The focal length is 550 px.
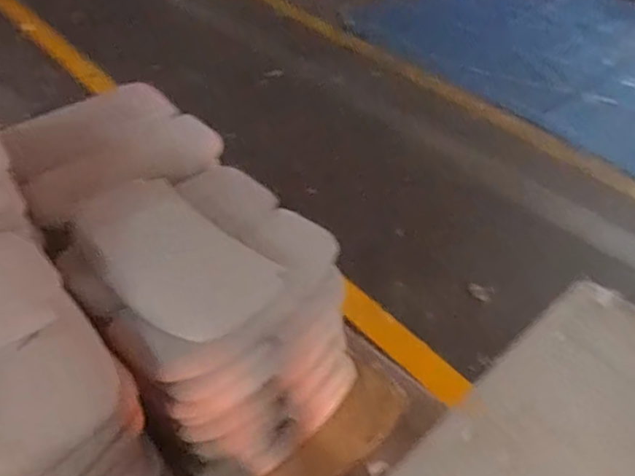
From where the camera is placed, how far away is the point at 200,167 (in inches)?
52.87

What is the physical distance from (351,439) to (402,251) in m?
0.92

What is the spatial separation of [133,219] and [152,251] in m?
0.08

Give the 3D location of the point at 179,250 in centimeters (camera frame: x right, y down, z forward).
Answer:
(-28.6, 2.6, 115.9)

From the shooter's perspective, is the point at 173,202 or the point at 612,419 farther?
the point at 173,202

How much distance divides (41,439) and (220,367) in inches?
11.33

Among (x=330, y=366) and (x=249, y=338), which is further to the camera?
(x=330, y=366)

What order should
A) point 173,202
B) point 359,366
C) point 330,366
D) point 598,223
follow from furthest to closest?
1. point 598,223
2. point 359,366
3. point 330,366
4. point 173,202

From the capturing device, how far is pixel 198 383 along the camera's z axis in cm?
96.6

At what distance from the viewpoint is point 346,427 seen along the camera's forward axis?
1.40 m

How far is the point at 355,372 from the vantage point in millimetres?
1439

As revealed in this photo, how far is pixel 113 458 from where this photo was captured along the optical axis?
901 mm

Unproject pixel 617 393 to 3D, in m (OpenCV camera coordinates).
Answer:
(0.384, 0.199, 0.696)

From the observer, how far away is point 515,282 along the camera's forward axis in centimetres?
241.3

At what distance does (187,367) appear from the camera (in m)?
0.95

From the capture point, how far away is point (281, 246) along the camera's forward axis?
118.1cm

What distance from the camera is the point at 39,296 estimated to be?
3.103 ft

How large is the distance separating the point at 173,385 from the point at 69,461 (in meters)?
0.20

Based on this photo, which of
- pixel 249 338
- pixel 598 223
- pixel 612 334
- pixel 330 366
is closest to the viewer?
pixel 612 334

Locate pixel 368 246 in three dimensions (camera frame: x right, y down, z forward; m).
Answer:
(0.196, 0.031, 2.108)

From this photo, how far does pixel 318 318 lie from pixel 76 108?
0.82m

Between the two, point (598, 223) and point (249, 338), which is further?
point (598, 223)

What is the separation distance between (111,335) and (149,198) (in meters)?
0.33
